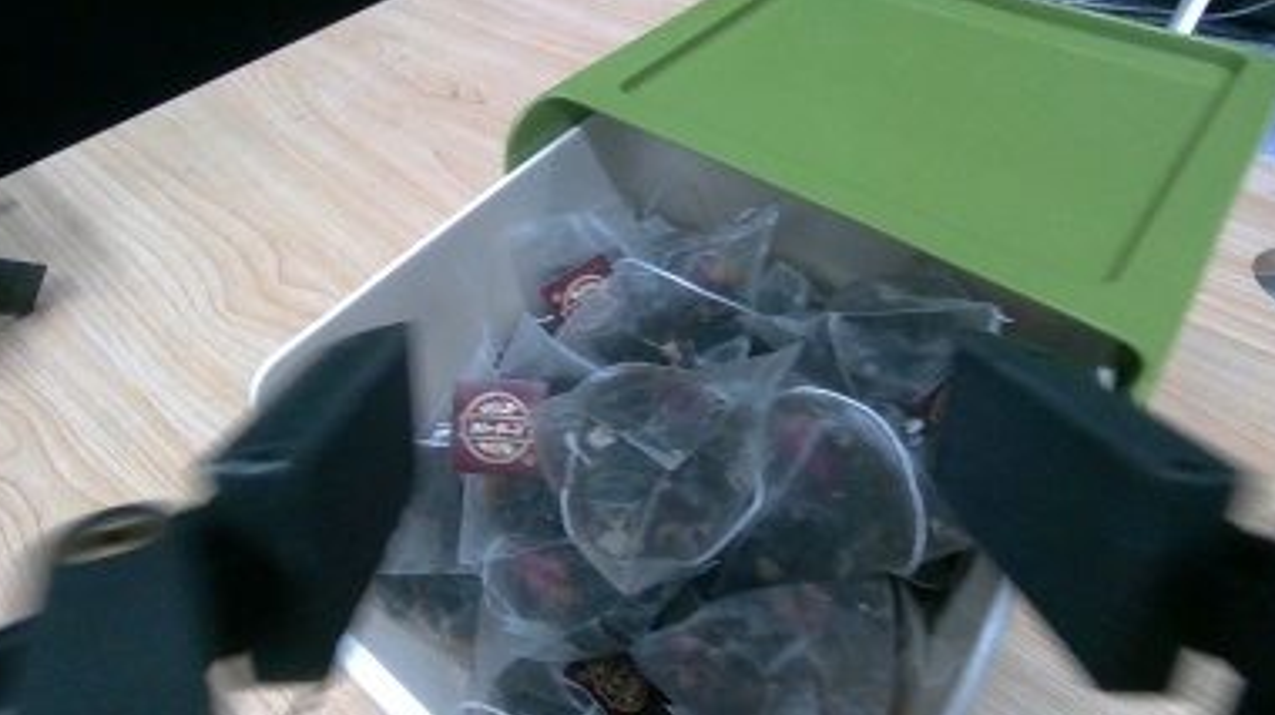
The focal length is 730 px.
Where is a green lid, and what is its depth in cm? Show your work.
Pixel: (1021, 129)
Edges: (660, 28), (1219, 227)
Span in pixels = √((1219 - 660)² + (227 - 28)²) = 593 px
Real span ≈ 13.6 cm
Distance from the camera = focal length · real span / span in pixels = 730 · 13.6 / 593 = 16.7 cm
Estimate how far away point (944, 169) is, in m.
0.16
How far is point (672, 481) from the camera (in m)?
0.13
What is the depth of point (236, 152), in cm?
40.3
